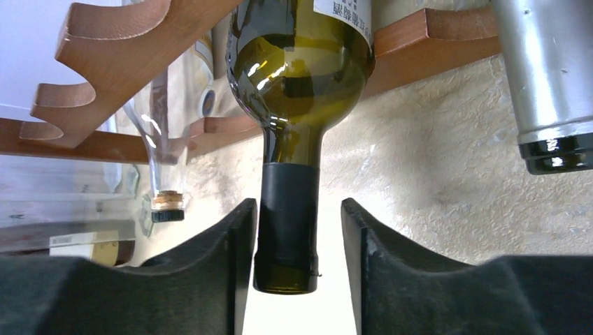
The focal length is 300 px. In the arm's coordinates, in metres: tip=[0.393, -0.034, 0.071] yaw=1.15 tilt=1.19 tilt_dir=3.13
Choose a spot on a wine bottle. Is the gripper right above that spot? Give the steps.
Wine bottle: pixel (301, 56)
Spot straight below the gripper: (368, 205)
Error right in the image ≈ 0.027 m (measured parallel to the ground, though from here the point appears left of the landing spot)
Error up in the image ≈ 0.058 m
Image right, in the arm's axes = (cos(yaw), sin(yaw)) = (cos(1.15), sin(1.15)) = (0.408, 0.913)
Image up, in the arm's axes = (-sin(yaw), cos(yaw)) = (-0.913, 0.408)
Move = error right × image right + error up × image up = 0.027 × (0.408, 0.913) + 0.058 × (-0.913, 0.408) = (-0.042, 0.048) m
Target = tip + move = (0.393, -0.034) + (-0.042, 0.048) = (0.351, 0.014) m
Distance to move = √((-0.042)² + 0.048²) = 0.064 m
Lined up (within 0.02 m)? 0.064 ≥ 0.02, so no
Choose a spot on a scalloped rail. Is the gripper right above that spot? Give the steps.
Scalloped rail: pixel (122, 42)
Spot straight below the gripper: (368, 205)
Error right in the image ≈ -0.021 m
Error up in the image ≈ 0.063 m
Image right, in the arm's axes = (cos(yaw), sin(yaw)) = (cos(1.15), sin(1.15)) = (0.408, 0.913)
Image up, in the arm's axes = (-sin(yaw), cos(yaw)) = (-0.913, 0.408)
Move = error right × image right + error up × image up = -0.021 × (0.408, 0.913) + 0.063 × (-0.913, 0.408) = (-0.066, 0.007) m
Target = tip + move = (0.393, -0.034) + (-0.066, 0.007) = (0.327, -0.027) m
Distance to move = √((-0.066)² + 0.007²) = 0.066 m
Lined up (within 0.02 m)? 0.066 ≥ 0.02, so no
